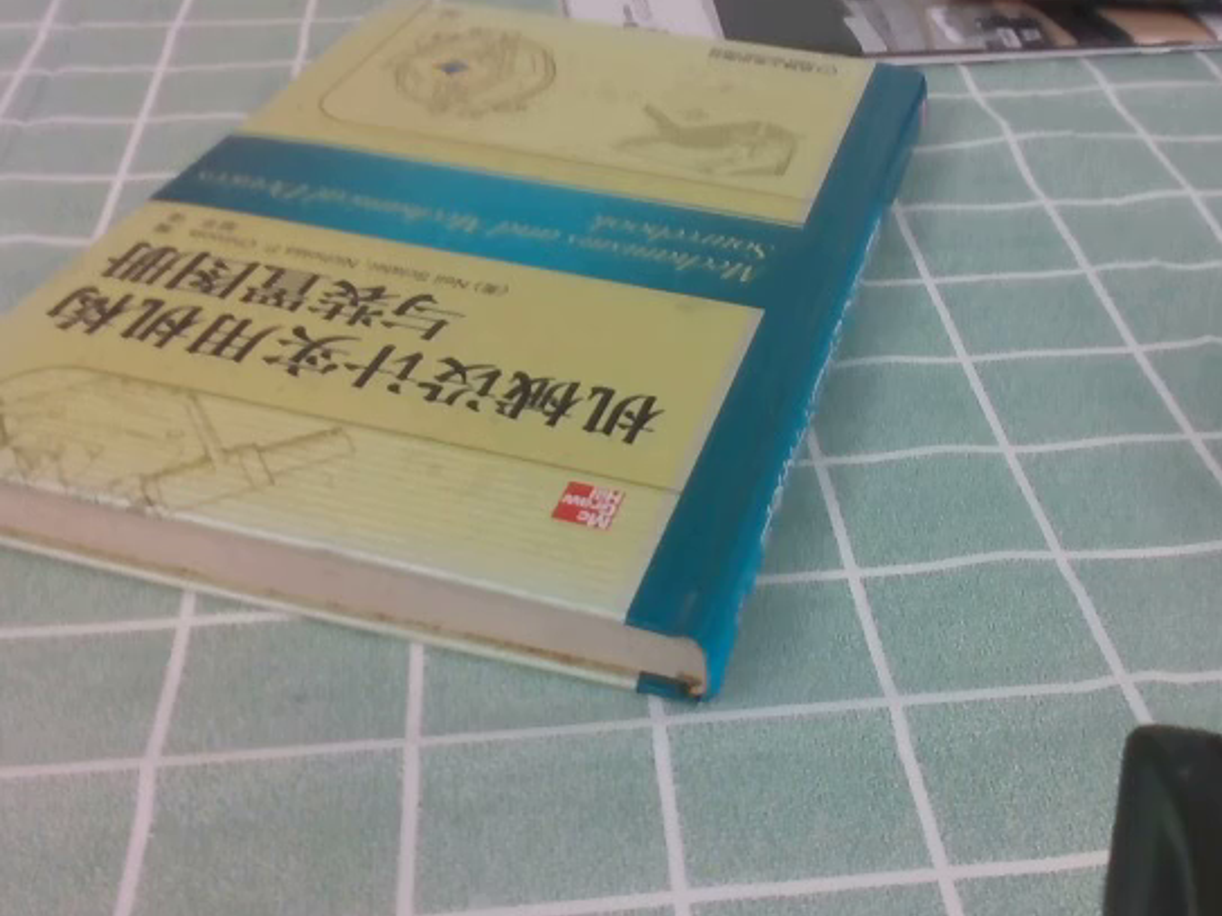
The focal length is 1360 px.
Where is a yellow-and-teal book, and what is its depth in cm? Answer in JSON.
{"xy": [453, 363], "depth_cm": 32.6}
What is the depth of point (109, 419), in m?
0.309
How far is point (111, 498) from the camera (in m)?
0.291
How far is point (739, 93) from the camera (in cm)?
43.3
